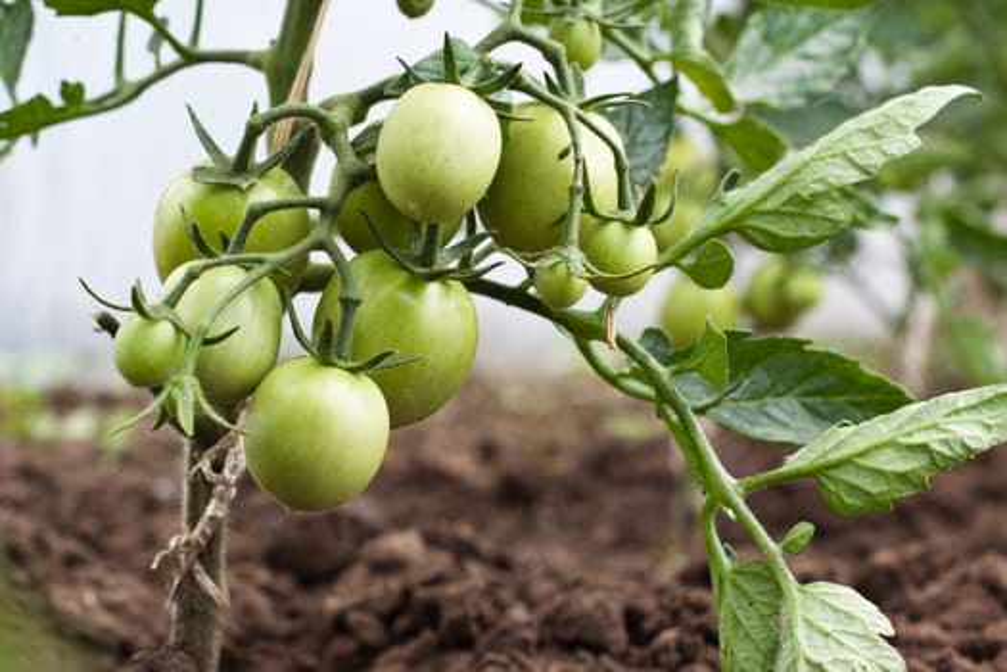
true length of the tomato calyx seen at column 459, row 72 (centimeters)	4.2
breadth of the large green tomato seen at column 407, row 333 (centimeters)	5.5
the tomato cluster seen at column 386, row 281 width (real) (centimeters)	12.5
